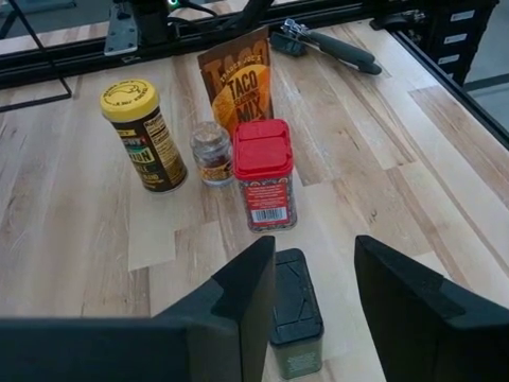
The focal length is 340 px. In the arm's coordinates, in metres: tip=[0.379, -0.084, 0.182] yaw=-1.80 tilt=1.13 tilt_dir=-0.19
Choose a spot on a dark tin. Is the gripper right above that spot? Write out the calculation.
Dark tin: pixel (295, 308)
Going straight down, the gripper lands: below the image
Offset right in the image ~ -0.015 m
Offset up in the image ~ 0.026 m
Image right, in the arm's axes = (cos(yaw), sin(yaw)) = (cos(-1.80), sin(-1.80)) = (-0.227, -0.974)
Image up, in the arm's axes = (-sin(yaw), cos(yaw)) = (0.974, -0.227)
Move = offset right * image right + offset up * image up = -0.015 * (-0.227, -0.974) + 0.026 * (0.974, -0.227) = (0.029, 0.009) m
New position = tip + move = (0.379, -0.084) + (0.029, 0.009) = (0.408, -0.075) m
Distance to move = sqrt(0.029**2 + 0.009**2) = 0.030 m
Lined up (within 0.02 m)? 0.030 >= 0.02, so no
